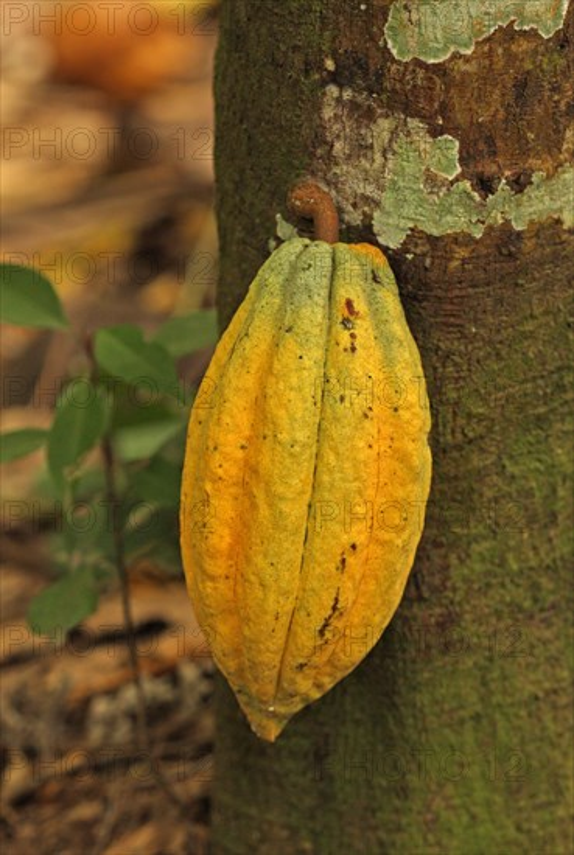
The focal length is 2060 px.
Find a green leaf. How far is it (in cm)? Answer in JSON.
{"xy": [77, 425], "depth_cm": 83.0}
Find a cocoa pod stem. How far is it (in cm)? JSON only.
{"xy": [316, 210], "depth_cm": 71.4}
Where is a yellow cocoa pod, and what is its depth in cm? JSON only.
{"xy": [307, 474], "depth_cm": 68.5}
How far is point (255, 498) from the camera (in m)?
0.691
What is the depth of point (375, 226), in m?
0.723
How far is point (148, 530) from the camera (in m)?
0.894
